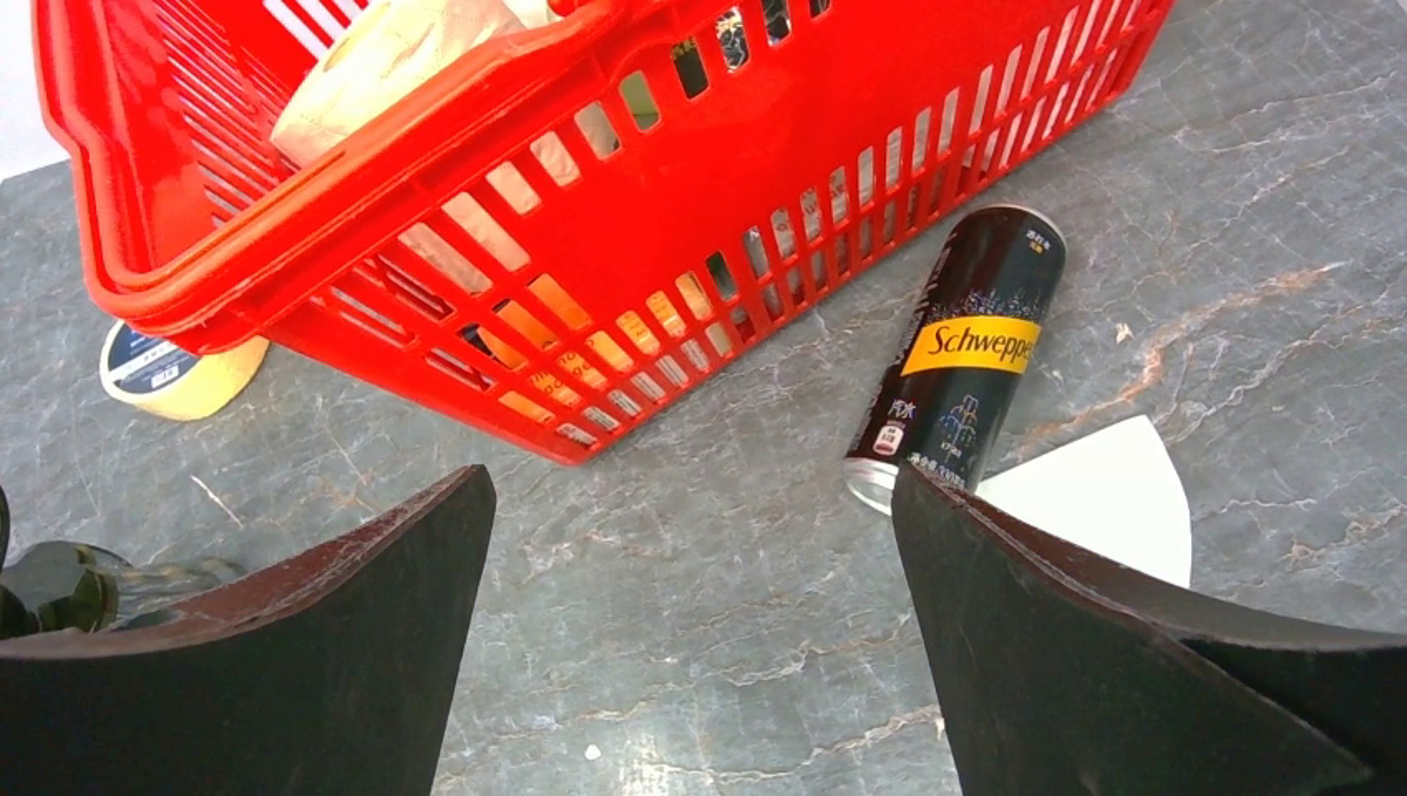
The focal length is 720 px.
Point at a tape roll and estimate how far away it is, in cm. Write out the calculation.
Location: (178, 385)
Edge pixels: (99, 365), (246, 382)
Size in pixels = sqrt((246 - 99)^2 + (382 - 365)^2) = 148 px
Actual size ≈ 9.8 cm
Distance from the camera = focal length * actual size / size in pixels = 720 * 9.8 / 148 = 47.7 cm
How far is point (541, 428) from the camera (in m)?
0.332
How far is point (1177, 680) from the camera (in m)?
0.061
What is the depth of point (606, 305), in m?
0.282
